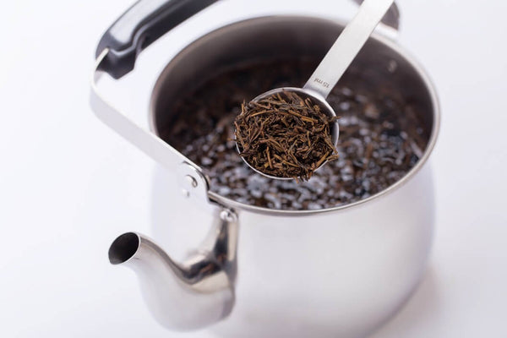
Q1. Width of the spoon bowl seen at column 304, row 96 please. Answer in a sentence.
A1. My estimate is 3.9cm.

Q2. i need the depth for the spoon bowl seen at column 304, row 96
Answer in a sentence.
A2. It's roughly 44.3cm from the lens.

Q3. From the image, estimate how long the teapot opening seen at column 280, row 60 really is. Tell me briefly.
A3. 12.5cm end to end.

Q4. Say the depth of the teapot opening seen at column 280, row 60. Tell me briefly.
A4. 52.4cm from the camera.

